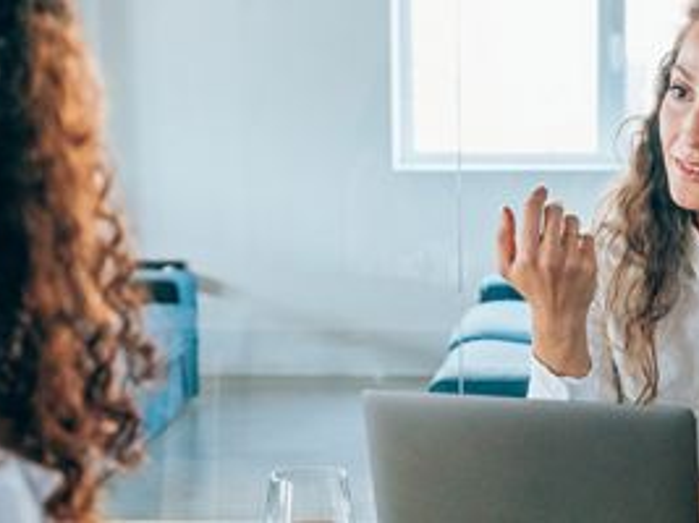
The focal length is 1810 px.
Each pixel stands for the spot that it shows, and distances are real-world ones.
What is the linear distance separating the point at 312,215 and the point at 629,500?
2.21 m

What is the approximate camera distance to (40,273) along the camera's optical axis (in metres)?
1.00

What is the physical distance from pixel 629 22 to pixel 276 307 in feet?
3.13

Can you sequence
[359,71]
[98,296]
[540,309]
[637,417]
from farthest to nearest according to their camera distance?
[359,71], [540,309], [637,417], [98,296]

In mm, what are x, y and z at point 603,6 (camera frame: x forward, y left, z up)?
(3527, -499, 503)

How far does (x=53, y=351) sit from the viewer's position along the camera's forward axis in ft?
3.35

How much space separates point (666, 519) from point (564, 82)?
81.3 inches

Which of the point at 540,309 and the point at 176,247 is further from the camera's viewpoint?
the point at 176,247

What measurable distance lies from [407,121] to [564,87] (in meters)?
0.32

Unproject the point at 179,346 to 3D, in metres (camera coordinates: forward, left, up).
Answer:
(3.80, 0.35, -0.18)

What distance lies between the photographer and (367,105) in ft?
11.9

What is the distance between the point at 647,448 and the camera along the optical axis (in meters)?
1.53

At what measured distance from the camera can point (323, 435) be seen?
3.85m

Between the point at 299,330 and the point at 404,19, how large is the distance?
701 mm

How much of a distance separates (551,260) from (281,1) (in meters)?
1.86

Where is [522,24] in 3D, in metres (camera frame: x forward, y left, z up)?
(3.51, -0.34, 0.46)

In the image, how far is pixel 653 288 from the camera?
2031 millimetres

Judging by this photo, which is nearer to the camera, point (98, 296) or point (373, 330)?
point (98, 296)

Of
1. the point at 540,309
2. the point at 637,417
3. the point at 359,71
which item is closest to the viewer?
the point at 637,417

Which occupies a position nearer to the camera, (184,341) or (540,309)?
(540,309)

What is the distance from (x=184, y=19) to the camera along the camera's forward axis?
3.65m

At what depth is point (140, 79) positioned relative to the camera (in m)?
3.66

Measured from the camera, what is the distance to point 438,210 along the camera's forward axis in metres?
3.66
